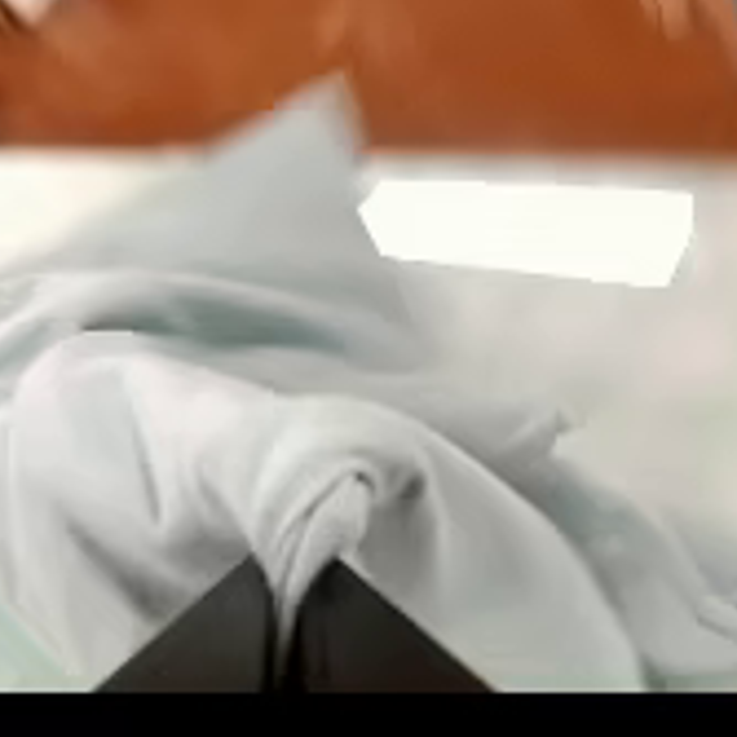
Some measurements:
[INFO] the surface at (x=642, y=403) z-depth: 23.6 inches
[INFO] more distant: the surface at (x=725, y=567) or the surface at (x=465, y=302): the surface at (x=465, y=302)
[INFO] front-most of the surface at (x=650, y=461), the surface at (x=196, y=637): the surface at (x=196, y=637)
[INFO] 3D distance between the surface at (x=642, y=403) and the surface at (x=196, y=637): 19.2 inches
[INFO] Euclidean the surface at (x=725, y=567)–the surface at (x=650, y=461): 2.9 inches
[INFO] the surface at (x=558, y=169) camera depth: 28.3 inches
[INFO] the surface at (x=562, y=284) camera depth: 26.2 inches
